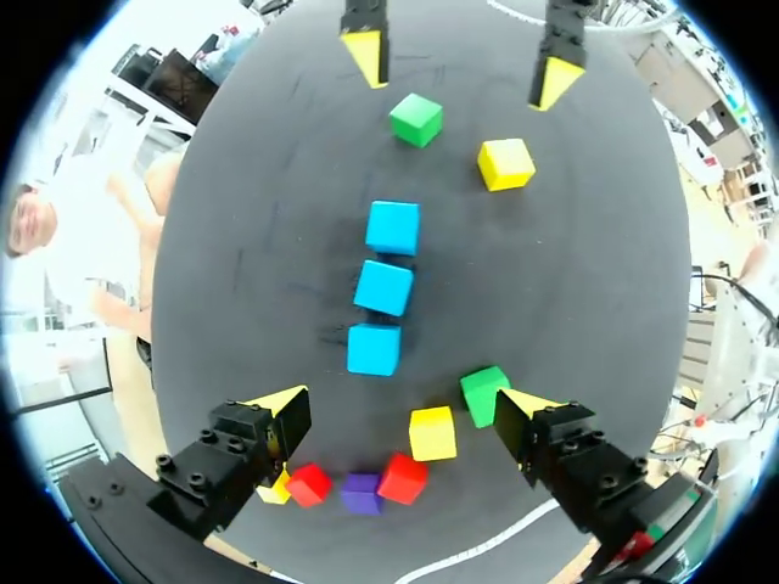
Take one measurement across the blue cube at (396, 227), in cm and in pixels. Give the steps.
True span ~ 3.3 cm
Edges: (367, 224), (418, 230)
Span in pixels = sqrt((418 - 367)**2 + (230 - 224)**2) = 51 px
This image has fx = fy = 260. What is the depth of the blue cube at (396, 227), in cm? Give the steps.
Depth = focal length * true span / span in pixels = 260 * 3.3 / 51 = 16.8 cm
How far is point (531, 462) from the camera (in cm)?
6.6
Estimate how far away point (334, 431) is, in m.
0.196
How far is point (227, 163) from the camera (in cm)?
21.2
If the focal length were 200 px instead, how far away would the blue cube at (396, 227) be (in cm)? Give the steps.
Depth = focal length * true span / span in pixels = 200 * 3.3 / 51 = 12.9 cm
